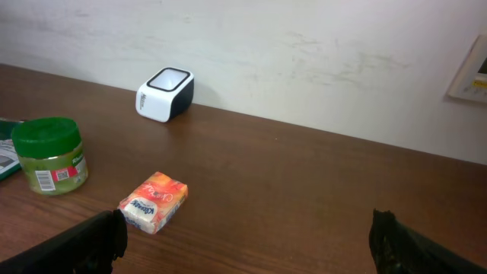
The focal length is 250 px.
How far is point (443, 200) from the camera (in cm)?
43.2
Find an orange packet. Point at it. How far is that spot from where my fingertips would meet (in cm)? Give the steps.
Where the fingertips would meet: pixel (240, 226), depth: about 9.5 cm
Orange packet: pixel (149, 206), depth: about 29.2 cm
Ahead = object depth - fingertip depth = 29.2 - 9.5 = 19.7 cm
Right of the fingertips: about -10.9 cm
Down from the fingertips: about 4.9 cm
Distance = sqrt(ahead^2 + right^2 + down^2) = sqrt(19.7^2 + (-10.9)^2 + 4.9^2) = 23.0 cm
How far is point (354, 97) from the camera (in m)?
0.573
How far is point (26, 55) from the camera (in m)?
0.700
